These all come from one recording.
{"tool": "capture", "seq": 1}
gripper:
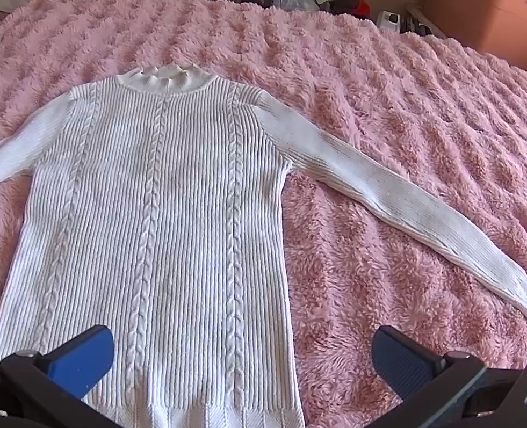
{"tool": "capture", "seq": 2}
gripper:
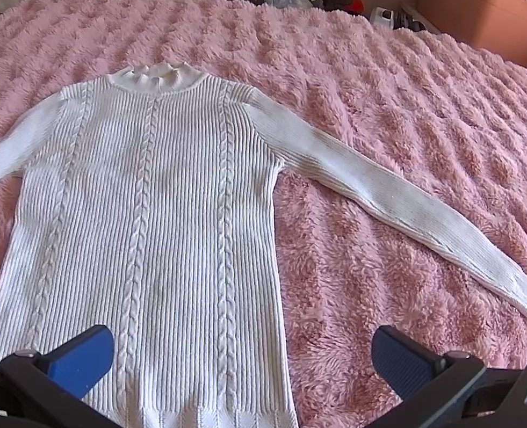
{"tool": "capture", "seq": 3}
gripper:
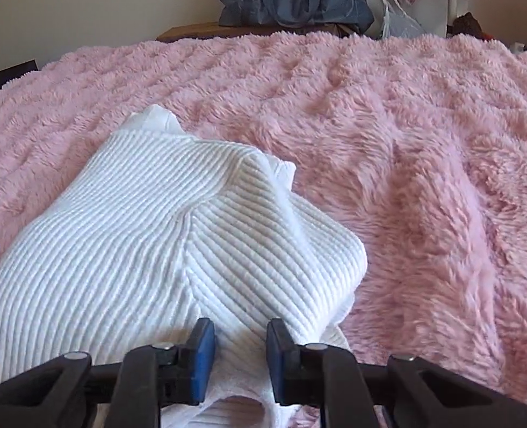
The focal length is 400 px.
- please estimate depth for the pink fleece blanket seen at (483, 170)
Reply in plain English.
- Roughly 27.1 centimetres.
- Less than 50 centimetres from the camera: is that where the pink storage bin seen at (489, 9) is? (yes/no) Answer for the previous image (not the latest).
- No
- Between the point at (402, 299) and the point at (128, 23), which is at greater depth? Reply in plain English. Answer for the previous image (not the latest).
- That's the point at (128, 23).
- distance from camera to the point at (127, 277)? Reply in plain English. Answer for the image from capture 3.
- Estimated at 16.6 centimetres.
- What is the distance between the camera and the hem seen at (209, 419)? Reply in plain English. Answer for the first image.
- I'd say 30.9 centimetres.
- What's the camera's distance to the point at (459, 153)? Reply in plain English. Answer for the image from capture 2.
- That's 60.9 centimetres.
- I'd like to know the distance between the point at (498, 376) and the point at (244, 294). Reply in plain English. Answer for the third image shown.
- approx 12.4 centimetres
